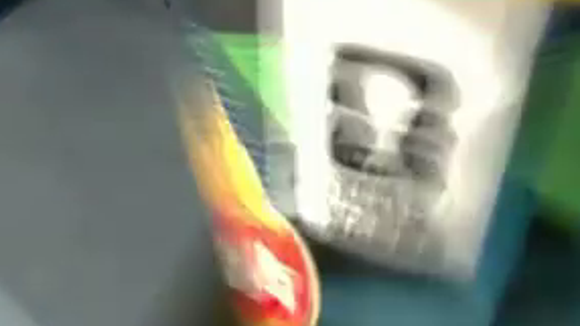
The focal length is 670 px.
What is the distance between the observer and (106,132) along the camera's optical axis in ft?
1.084

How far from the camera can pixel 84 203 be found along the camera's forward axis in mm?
302

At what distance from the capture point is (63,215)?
0.979 feet

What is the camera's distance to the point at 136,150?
0.322 meters

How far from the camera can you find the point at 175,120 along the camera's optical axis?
1.093ft

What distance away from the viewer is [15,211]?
302 millimetres

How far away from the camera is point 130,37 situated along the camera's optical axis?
14.89 inches

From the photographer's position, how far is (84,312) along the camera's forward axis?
26.5 centimetres

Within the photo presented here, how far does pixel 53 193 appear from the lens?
30.8 cm

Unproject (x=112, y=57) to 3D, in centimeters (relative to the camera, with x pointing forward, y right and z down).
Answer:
(36.7, -8.9, -5.3)
